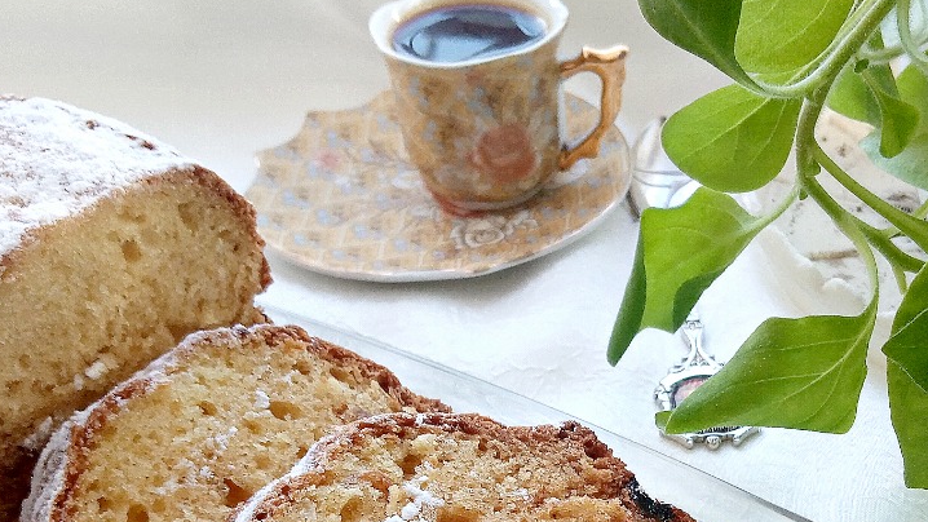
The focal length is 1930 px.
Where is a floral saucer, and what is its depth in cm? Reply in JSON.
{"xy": [401, 220], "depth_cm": 62.7}
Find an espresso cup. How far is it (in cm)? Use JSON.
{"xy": [486, 89], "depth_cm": 59.2}
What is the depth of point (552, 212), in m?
0.626
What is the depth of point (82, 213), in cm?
47.0
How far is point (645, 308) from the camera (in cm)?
46.9
